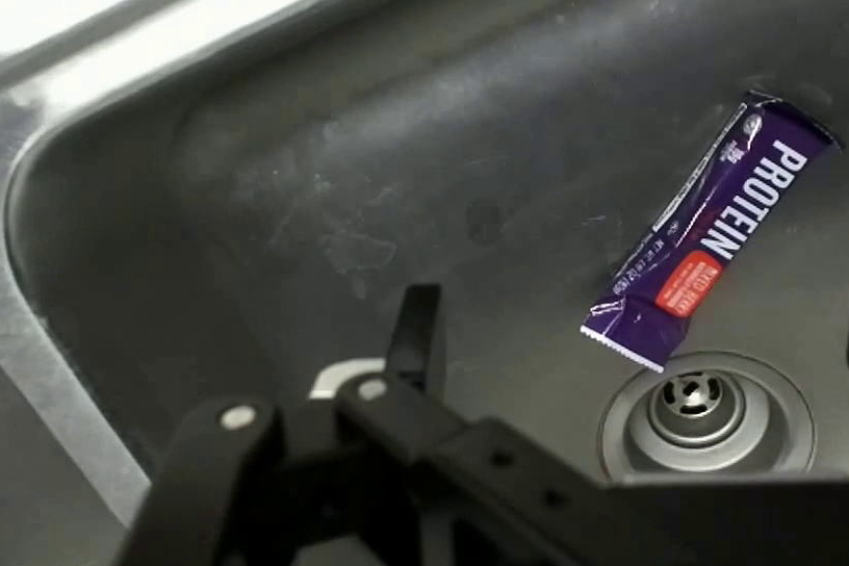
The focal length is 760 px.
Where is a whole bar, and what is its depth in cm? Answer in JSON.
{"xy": [717, 221], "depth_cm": 34.2}
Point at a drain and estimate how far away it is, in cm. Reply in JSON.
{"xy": [695, 414], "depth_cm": 42.3}
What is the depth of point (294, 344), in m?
0.39
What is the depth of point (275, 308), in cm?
37.9
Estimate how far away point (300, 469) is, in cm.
10.4
